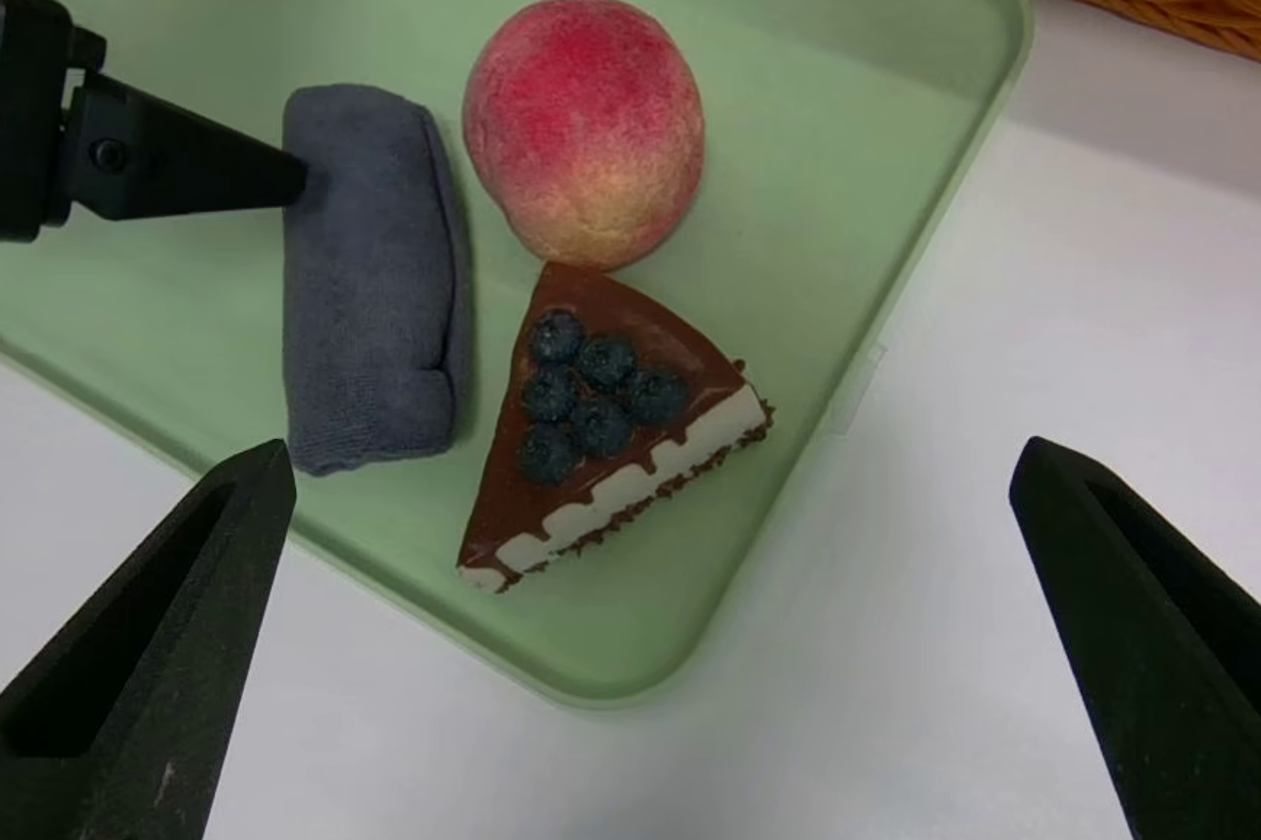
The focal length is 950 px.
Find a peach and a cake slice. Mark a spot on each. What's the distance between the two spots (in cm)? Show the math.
Peach: pixel (583, 102), depth ≈ 24.7 cm
Cake slice: pixel (635, 407), depth ≈ 24.5 cm
Difference in the image plane ≈ 8.2 cm
Depth difference = 24.7 − 24.5 = 0.2 cm
Straight-line distance = √(difference in the image plane² + depth difference²) = √(8.2² + 0.2²) = 8.2 cm
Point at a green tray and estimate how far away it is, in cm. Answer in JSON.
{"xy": [854, 70], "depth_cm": 30.6}
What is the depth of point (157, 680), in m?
0.081
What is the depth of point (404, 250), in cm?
28.0
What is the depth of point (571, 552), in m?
0.291
